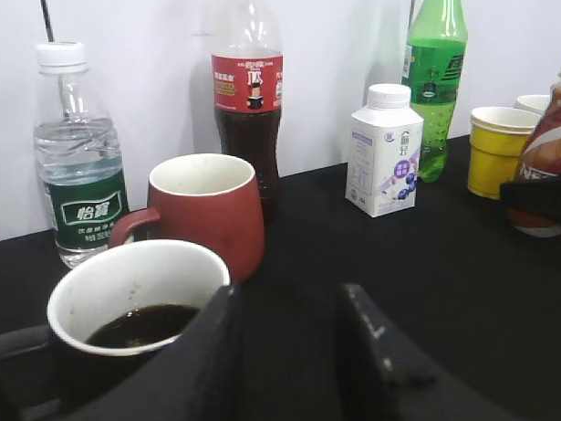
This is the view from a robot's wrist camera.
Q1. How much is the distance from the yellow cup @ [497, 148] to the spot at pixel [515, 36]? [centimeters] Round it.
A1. 30 cm.

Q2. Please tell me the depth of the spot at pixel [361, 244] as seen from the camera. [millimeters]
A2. 402 mm.

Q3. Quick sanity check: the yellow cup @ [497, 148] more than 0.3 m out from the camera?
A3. Yep.

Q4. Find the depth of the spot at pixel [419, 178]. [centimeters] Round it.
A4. 53 cm.

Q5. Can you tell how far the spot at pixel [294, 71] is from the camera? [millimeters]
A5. 487 mm.

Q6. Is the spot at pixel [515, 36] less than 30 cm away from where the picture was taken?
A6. Nope.

